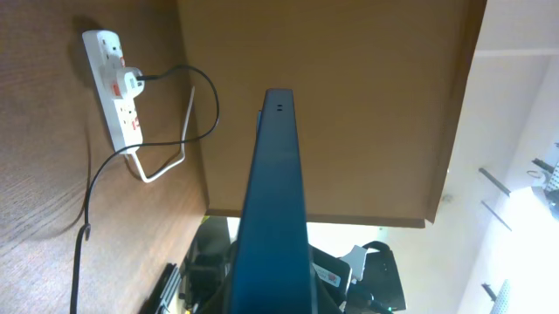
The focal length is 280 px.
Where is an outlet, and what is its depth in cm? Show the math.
Pixel: (103, 48)
Endpoints: (98, 30), (129, 144)
Span in the image = sqrt((129 - 98)^2 + (144 - 30)^2) = 118 px
True span: about 19.1 cm
Distance from the camera = focal length * true span / span in the image = 280 * 19.1 / 118 = 45.3 cm
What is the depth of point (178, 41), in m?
0.780
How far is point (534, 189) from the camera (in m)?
1.988
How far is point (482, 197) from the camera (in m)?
2.480
